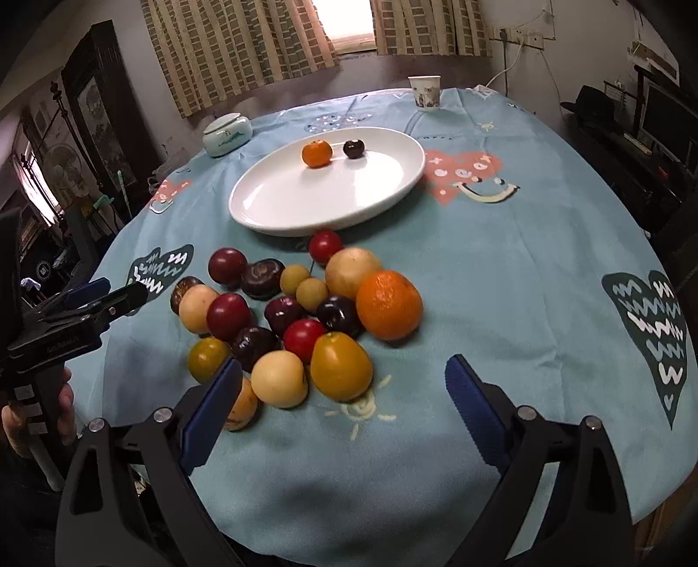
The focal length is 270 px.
Operator: If a robot misplaced the paper cup onto the dark cherry-like fruit @ (262, 276)'s location, which direction in the image fixes it, left or right?
Robot: right
Operator: If the paper cup tows the dark cherry-like fruit @ (262, 276) behind it, which way is the pair heading in the image, right or left?
Robot: right
Operator: If the small orange fruit @ (388, 304) were put where the paper cup is and the paper cup where the small orange fruit @ (388, 304) is, would the paper cup be moving toward the camera?
Robot: yes
